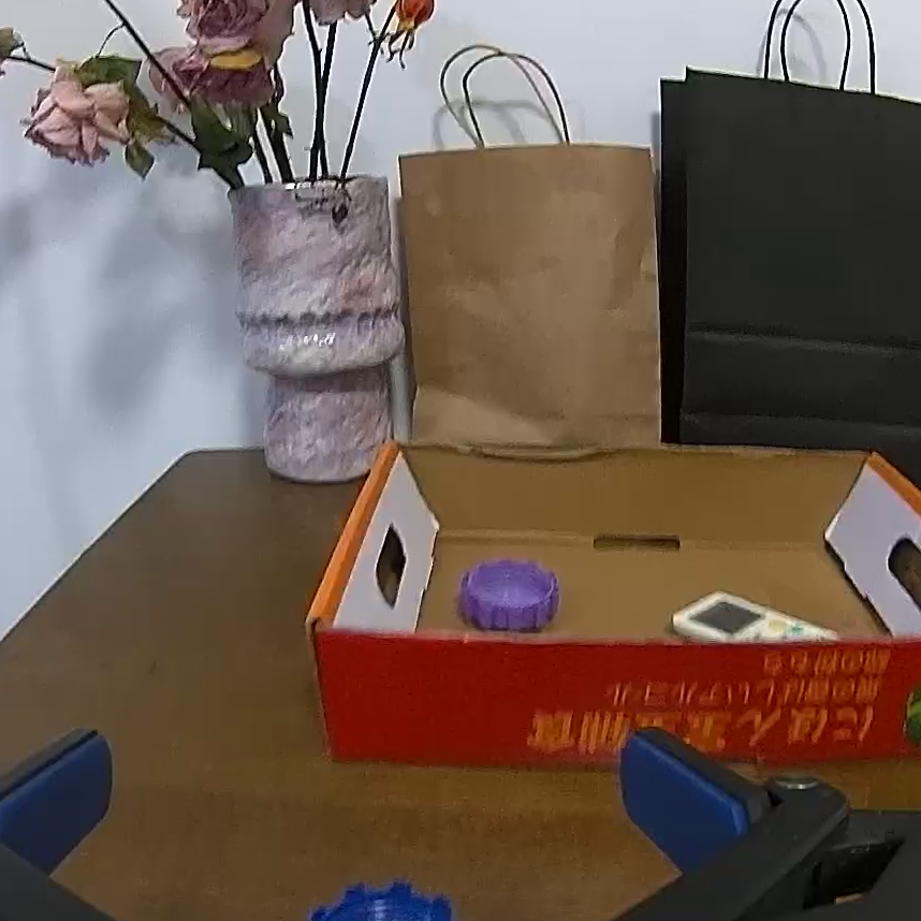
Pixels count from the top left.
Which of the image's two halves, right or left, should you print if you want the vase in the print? left
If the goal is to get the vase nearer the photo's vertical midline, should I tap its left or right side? left
